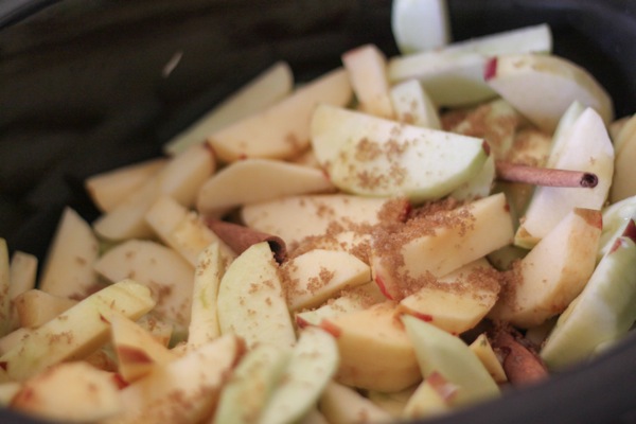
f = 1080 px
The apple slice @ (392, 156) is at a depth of 0.438 m.
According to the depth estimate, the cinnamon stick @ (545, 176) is 0.408 m from the camera.
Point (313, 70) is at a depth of 0.521 m.
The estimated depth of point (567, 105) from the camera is 0.448 m.
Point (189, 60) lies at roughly 0.502 m from the camera.
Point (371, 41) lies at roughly 0.512 m from the camera.
